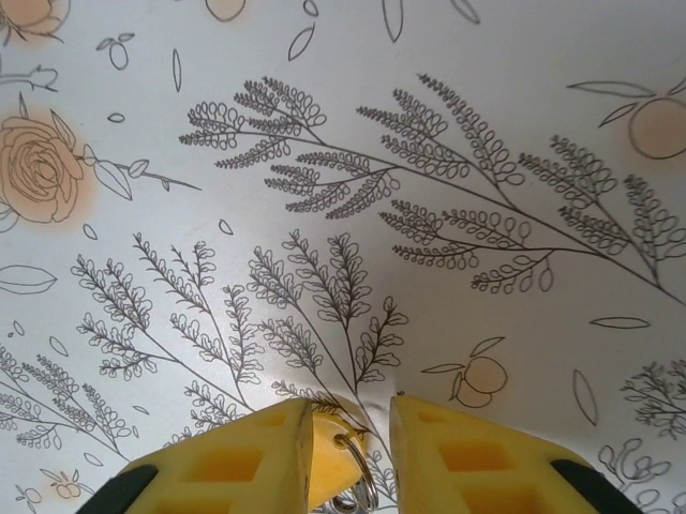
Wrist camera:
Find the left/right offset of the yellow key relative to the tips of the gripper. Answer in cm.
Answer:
Left by 0.4 centimetres.
